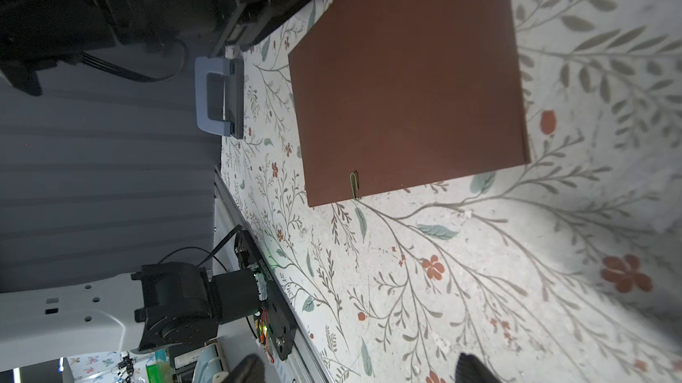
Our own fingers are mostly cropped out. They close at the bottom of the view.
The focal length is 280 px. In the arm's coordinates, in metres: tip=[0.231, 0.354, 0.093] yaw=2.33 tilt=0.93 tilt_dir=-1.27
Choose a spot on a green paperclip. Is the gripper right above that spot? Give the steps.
Green paperclip: pixel (355, 176)
Spot straight below the gripper: (485, 304)
Gap right in the picture ~ -0.108 m
Gap up in the picture ~ 0.063 m
Picture right, in the arm's axes = (cos(yaw), sin(yaw)) = (cos(2.33), sin(2.33)) = (-0.688, 0.725)
Picture up, in the arm's axes = (-sin(yaw), cos(yaw)) = (-0.725, -0.688)
Move = gap right * picture right + gap up * picture up = -0.108 * (-0.688, 0.725) + 0.063 * (-0.725, -0.688) = (0.029, -0.122) m
New position = tip + move = (0.231, 0.354) + (0.029, -0.122) = (0.260, 0.232) m
Distance to move = sqrt(0.029**2 + (-0.122)**2) = 0.125 m
Lined up (within 0.02 m)? 0.125 >= 0.02, so no
